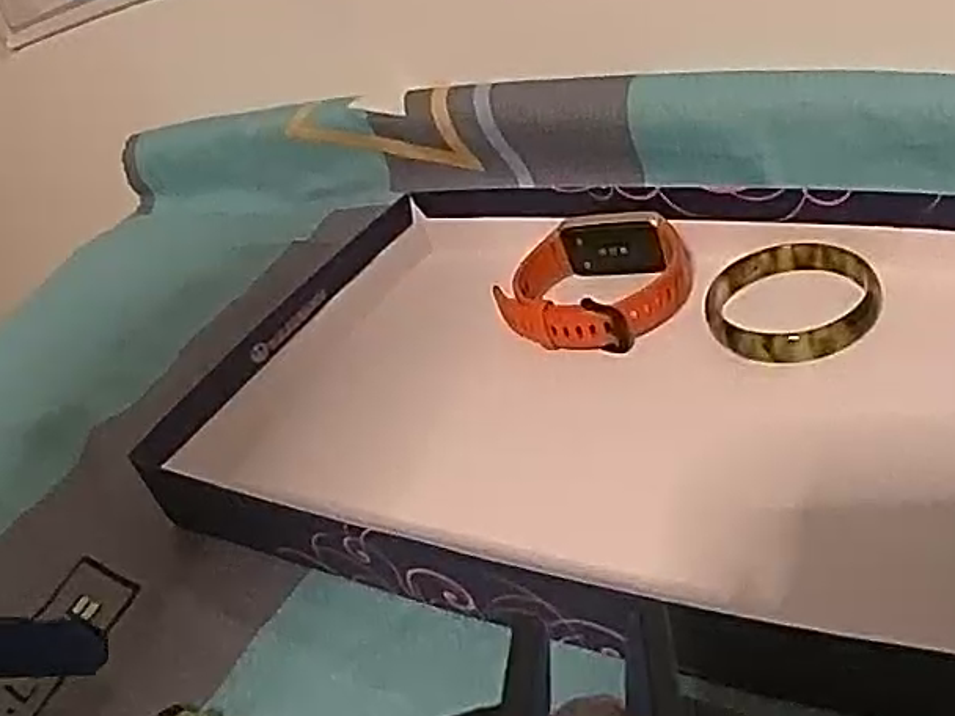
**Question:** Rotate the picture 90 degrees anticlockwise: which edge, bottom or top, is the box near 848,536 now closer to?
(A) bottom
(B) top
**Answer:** (B)

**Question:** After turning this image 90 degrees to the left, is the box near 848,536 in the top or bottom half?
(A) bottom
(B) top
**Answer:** (B)

